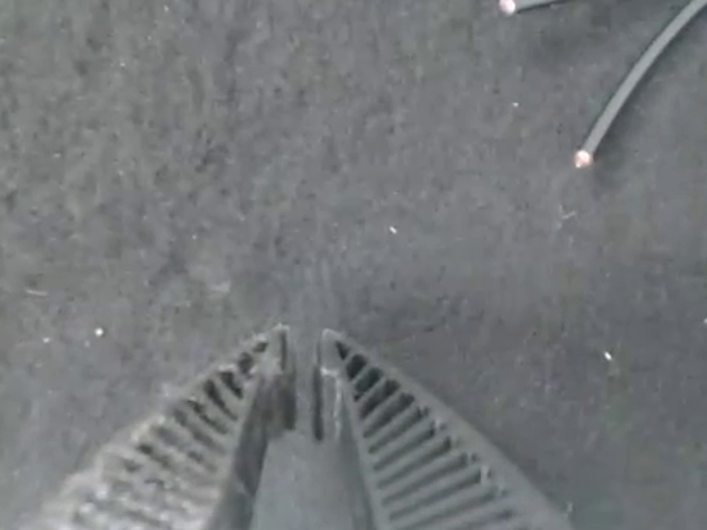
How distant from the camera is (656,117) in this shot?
135 mm

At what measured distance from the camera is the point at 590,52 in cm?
13.8

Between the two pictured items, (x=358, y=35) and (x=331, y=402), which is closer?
(x=331, y=402)

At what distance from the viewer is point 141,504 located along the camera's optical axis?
88 millimetres

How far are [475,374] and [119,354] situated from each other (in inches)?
2.63

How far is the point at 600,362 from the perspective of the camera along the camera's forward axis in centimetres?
13.1

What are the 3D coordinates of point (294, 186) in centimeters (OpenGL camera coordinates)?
(-1.1, 1.5, -13.4)

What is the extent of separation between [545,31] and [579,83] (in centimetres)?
1.2

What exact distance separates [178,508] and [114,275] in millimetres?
61

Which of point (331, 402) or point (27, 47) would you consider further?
point (27, 47)

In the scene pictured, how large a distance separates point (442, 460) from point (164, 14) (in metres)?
0.10

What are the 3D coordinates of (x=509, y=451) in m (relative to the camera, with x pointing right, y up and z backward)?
(0.028, -0.034, -0.131)

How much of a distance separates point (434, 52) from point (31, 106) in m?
0.08

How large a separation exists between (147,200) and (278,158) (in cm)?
2.6

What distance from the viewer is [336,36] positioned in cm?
13.5

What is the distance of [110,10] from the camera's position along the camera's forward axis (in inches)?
5.61

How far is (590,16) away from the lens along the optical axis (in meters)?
0.14

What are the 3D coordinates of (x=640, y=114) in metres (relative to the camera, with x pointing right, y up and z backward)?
(0.055, 0.029, -0.136)

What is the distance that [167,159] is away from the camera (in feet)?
0.44

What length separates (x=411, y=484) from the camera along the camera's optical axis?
0.306 ft
